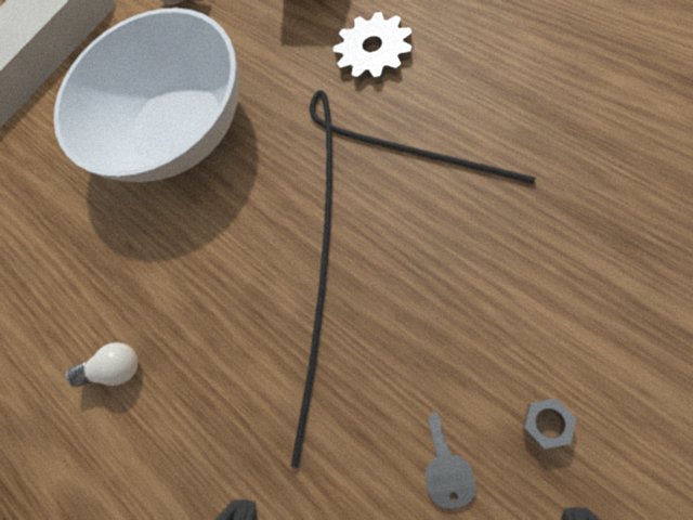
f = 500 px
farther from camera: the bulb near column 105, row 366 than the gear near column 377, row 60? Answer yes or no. No.
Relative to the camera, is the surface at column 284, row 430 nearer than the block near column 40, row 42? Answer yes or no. Yes.
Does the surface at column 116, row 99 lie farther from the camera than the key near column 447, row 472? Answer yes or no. Yes.
